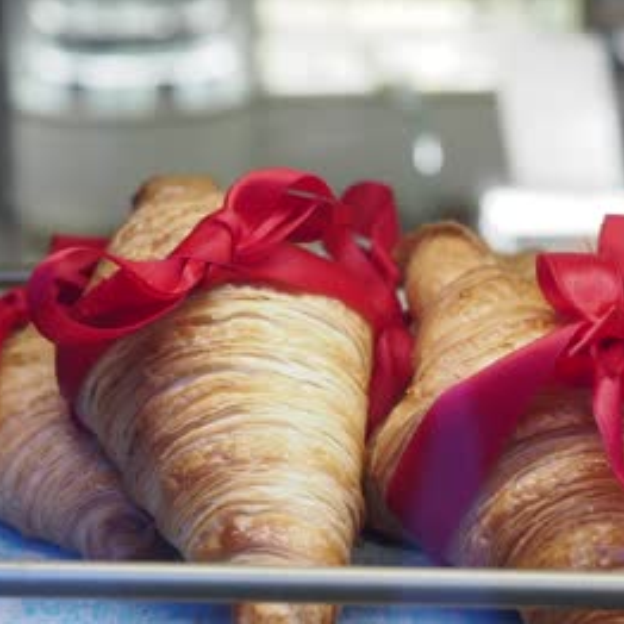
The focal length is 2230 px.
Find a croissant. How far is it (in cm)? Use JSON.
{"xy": [20, 456], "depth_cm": 69.3}
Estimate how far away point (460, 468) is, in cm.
63.3
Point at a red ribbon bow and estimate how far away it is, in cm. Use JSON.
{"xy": [239, 256], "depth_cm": 65.5}
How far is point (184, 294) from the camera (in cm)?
63.9
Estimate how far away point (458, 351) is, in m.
0.66
